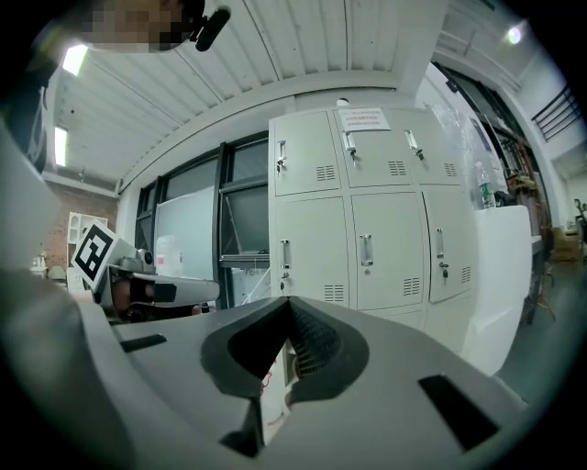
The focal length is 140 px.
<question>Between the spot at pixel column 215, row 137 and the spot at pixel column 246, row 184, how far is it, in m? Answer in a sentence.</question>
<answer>It's about 0.882 metres.</answer>
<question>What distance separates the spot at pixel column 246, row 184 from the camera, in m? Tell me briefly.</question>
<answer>Approximately 1.414 metres.</answer>
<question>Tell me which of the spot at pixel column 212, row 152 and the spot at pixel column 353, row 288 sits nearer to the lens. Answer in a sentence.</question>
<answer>The spot at pixel column 353, row 288 sits closer.</answer>
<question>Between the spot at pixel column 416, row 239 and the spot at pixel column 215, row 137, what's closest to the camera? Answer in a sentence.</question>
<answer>I'd say the spot at pixel column 416, row 239.</answer>
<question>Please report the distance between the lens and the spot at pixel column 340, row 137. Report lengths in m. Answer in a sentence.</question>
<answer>I'd estimate 0.505 metres.</answer>
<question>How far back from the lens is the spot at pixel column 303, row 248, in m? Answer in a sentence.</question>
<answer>The spot at pixel column 303, row 248 sits about 0.500 metres away.</answer>
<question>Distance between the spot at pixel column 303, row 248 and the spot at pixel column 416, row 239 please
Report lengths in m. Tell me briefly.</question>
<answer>~0.424 metres</answer>
